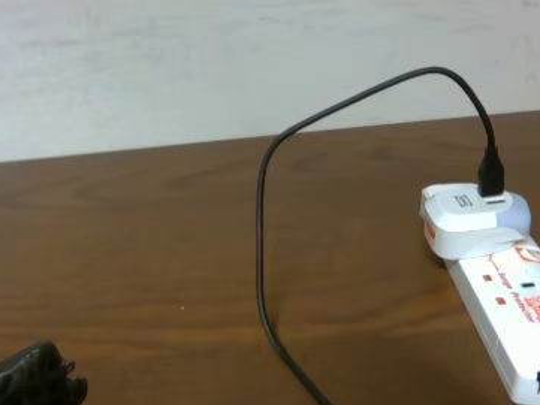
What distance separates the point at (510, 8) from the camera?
53.9 centimeters

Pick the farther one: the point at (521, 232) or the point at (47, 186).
the point at (47, 186)

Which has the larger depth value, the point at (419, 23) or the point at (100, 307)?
the point at (419, 23)

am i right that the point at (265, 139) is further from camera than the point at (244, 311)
yes

